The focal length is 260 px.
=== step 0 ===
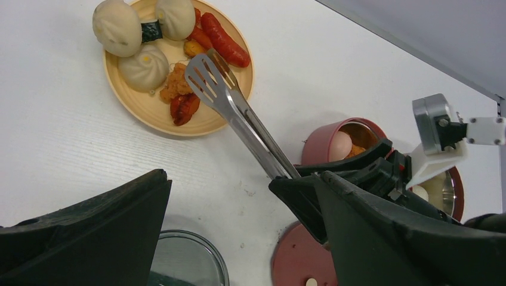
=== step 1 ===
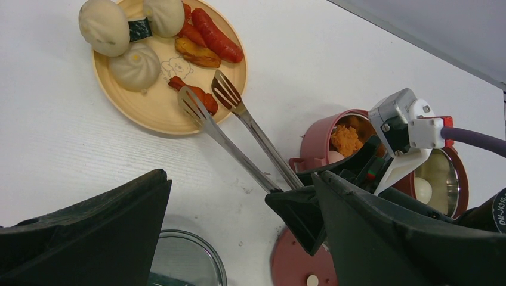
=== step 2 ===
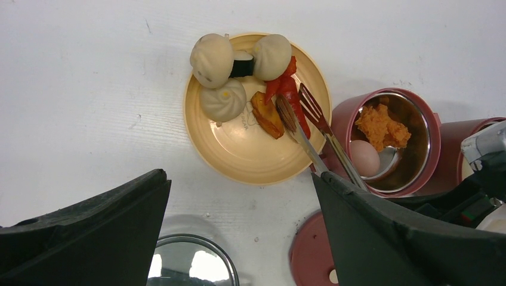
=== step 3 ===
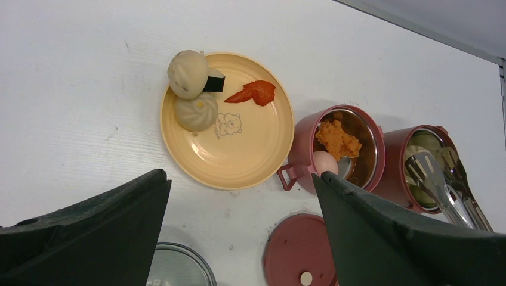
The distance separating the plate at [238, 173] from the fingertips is 23.7cm.
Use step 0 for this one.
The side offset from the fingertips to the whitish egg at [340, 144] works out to 14.8cm to the right.
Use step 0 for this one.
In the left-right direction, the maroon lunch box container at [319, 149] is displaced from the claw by 10.8cm to the right.
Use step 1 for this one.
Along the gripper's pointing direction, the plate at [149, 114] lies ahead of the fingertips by 16.3cm.
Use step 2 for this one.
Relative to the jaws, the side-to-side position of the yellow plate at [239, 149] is 1.4cm to the left.
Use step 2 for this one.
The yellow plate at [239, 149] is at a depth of 35.3cm.
